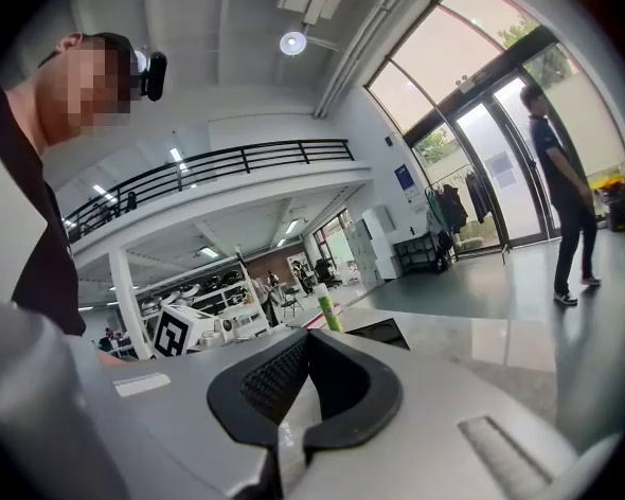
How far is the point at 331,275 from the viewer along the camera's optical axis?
5709 mm

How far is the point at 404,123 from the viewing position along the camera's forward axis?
2.59 meters

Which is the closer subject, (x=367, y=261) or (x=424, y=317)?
(x=424, y=317)

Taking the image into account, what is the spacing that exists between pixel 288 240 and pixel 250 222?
6.419 feet

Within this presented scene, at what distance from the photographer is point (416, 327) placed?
479mm

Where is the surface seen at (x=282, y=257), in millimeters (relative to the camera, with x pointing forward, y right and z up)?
(5622, -1078, -284)

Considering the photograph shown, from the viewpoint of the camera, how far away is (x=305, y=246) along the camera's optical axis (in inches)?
233.92

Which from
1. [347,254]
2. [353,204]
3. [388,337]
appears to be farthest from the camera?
[347,254]

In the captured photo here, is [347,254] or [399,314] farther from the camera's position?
[347,254]

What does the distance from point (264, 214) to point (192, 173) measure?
192.8 cm

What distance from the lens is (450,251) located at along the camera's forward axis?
2550 mm

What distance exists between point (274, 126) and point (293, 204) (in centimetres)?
208.0

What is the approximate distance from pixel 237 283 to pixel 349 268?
3.97 m

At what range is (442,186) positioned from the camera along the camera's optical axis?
2.24 metres

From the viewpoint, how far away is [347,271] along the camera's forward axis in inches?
214.23

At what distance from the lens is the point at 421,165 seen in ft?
8.79

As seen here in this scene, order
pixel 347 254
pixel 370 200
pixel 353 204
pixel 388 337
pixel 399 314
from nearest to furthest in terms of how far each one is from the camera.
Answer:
pixel 388 337, pixel 399 314, pixel 370 200, pixel 353 204, pixel 347 254

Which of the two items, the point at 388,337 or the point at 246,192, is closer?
the point at 388,337

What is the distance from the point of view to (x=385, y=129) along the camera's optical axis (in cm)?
278.7

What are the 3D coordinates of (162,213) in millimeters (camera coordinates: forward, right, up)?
(1992, -2442, 606)

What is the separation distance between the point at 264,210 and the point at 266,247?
2.17 meters

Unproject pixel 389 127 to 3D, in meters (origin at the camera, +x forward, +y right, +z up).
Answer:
(2.683, 1.612, 2.560)

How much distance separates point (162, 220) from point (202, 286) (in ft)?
4.20
